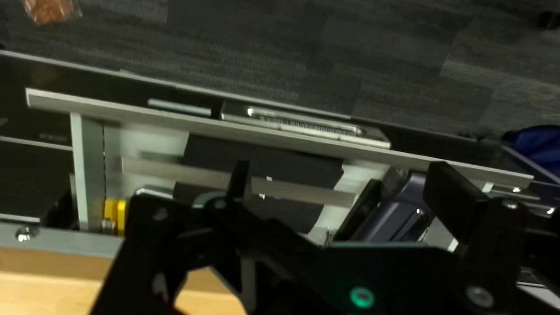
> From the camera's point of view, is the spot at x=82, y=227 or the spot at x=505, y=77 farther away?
the spot at x=505, y=77
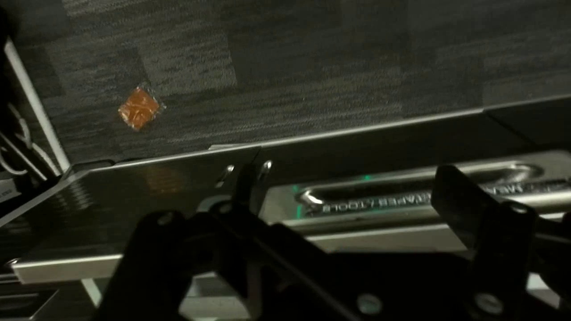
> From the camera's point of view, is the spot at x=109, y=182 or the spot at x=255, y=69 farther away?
the spot at x=255, y=69
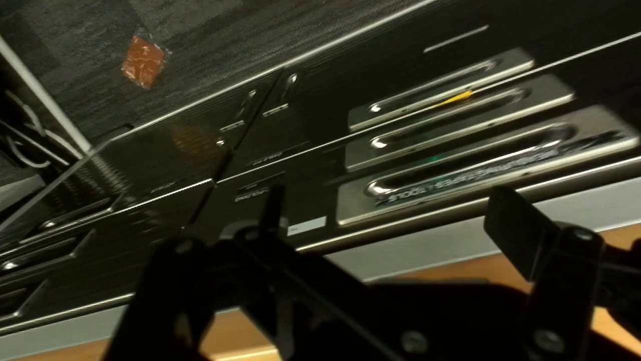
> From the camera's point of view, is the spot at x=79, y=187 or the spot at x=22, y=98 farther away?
the spot at x=22, y=98
